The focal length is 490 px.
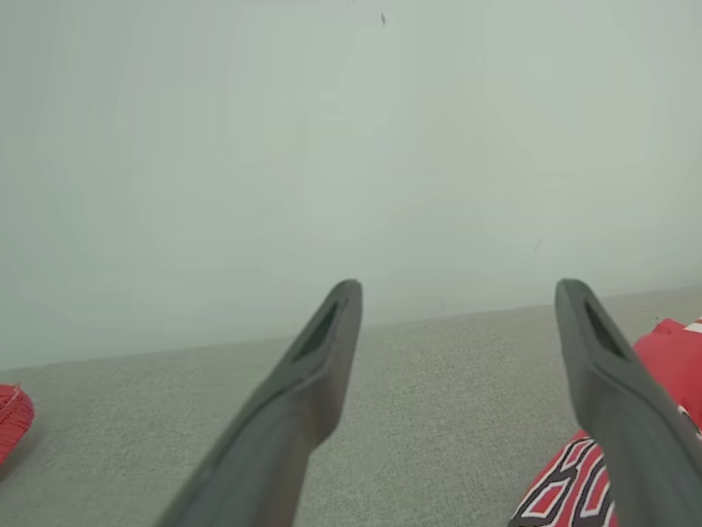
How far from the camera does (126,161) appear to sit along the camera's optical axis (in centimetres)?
48.7

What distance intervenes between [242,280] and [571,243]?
1.240ft

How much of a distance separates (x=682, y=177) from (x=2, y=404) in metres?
0.662

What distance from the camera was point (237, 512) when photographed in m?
0.066

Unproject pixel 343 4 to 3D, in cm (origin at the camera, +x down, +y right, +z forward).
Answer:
(-24.0, -0.8, 45.2)

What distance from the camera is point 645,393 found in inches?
2.58

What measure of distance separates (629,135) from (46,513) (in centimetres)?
59.2

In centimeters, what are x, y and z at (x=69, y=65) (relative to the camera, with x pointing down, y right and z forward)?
(-16.9, -23.8, 45.6)

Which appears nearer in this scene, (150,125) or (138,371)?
(138,371)

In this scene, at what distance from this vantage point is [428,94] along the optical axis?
48.5 cm

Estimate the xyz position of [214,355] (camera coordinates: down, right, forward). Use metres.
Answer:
(0.068, -0.100, 0.393)

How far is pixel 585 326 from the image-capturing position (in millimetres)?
81

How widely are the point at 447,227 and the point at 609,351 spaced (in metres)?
0.470

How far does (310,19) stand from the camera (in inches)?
17.91

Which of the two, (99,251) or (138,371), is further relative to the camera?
(99,251)

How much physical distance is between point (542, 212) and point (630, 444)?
52.2cm

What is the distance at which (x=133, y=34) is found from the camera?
1.480ft

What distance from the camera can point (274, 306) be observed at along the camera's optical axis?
550 mm

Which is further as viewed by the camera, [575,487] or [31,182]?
[31,182]

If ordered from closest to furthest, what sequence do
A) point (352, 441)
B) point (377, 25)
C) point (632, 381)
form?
point (632, 381) → point (352, 441) → point (377, 25)

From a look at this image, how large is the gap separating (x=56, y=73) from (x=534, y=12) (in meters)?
0.442

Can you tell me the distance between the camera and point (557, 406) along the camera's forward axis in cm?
28.2

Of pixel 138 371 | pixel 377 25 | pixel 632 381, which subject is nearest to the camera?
pixel 632 381
